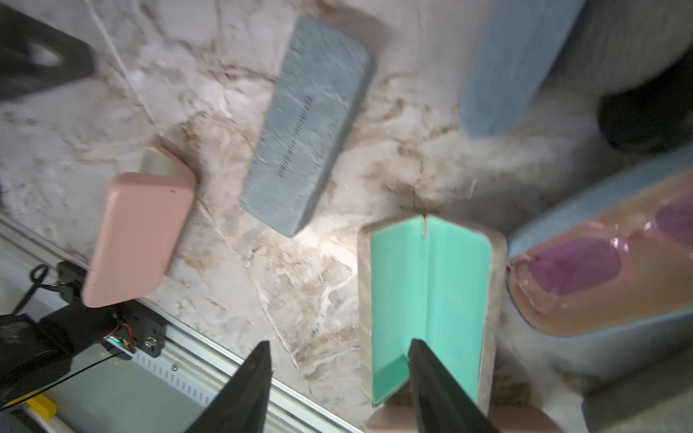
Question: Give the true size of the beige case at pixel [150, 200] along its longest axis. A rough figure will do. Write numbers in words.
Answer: eighteen centimetres

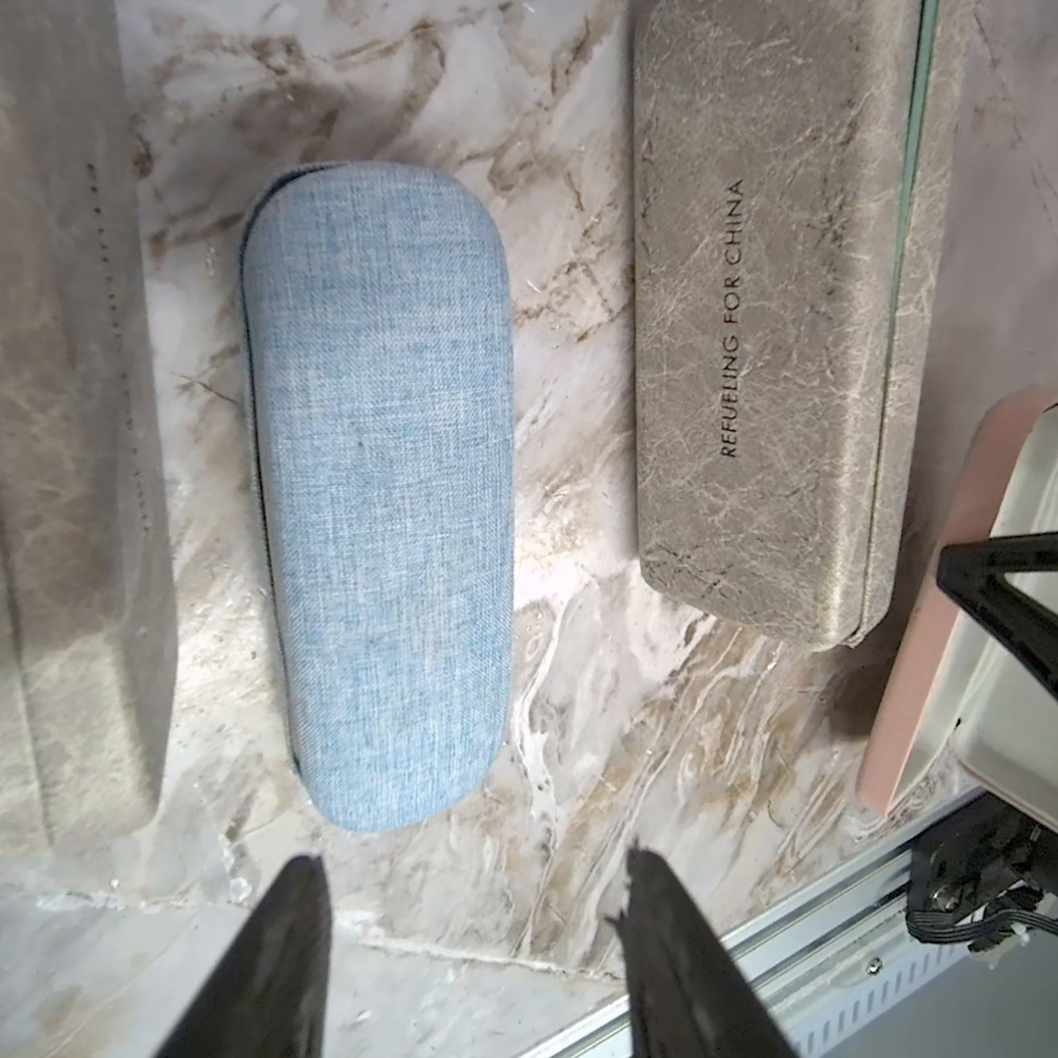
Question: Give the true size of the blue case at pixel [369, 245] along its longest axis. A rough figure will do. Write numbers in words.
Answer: fifteen centimetres

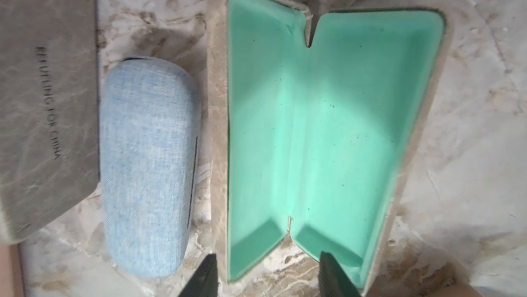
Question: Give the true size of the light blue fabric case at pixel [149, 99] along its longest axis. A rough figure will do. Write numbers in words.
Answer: fifteen centimetres

